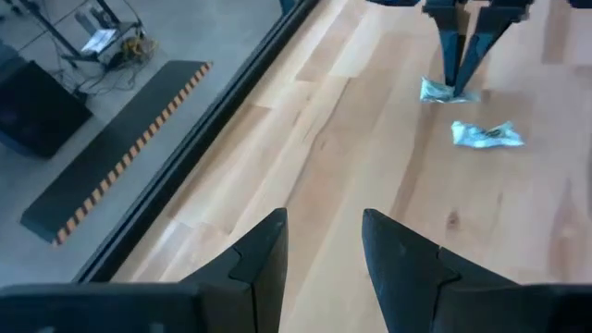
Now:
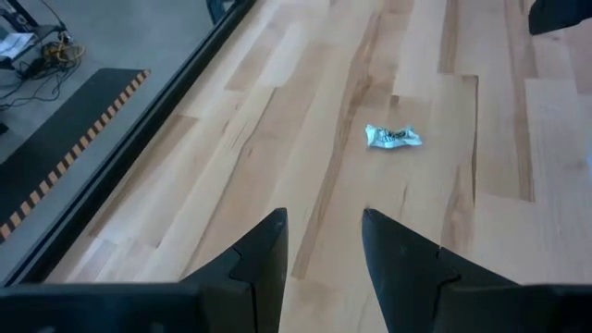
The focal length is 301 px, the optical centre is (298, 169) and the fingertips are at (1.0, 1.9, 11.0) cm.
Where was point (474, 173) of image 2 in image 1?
out of view
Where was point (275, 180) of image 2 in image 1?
[349, 175]
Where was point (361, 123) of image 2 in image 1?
[446, 119]
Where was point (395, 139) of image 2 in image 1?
[488, 138]
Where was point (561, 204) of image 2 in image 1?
out of view
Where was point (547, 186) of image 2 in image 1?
out of view
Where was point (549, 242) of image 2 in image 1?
out of view
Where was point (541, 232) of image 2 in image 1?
out of view
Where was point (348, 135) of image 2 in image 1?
[431, 132]
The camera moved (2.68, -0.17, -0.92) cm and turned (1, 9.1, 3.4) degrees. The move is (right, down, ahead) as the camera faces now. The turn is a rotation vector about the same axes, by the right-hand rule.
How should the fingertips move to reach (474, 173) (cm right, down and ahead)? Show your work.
In image 1: out of view, so can't triangulate
Depth: about 26.5 cm
Right of the camera: about 15.7 cm
Down from the camera: about 0.3 cm
From the fingertips = (right, down, depth) - fingertips = (15.7, 0.3, 26.5) - (1.0, 1.9, 11.0) = (14.7, -1.6, 15.5) cm
Between the fingers? no
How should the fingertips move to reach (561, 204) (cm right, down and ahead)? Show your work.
In image 1: out of view, so can't triangulate
Depth: about 23.4 cm
Right of the camera: about 20.8 cm
Down from the camera: about 2.8 cm
From the fingertips = (right, down, depth) - fingertips = (20.8, 2.8, 23.4) - (1.0, 1.9, 11.0) = (19.8, 0.9, 12.4) cm
Between the fingers? no
